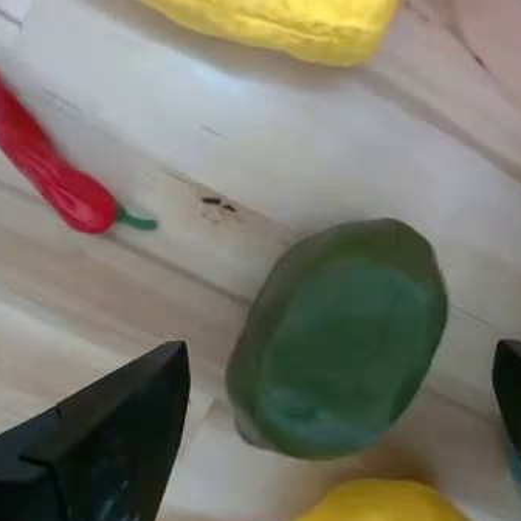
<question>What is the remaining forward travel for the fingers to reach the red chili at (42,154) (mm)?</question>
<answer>45 mm</answer>
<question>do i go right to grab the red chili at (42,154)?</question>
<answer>no</answer>
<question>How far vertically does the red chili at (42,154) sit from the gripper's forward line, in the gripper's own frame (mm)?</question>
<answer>up 39 mm</answer>
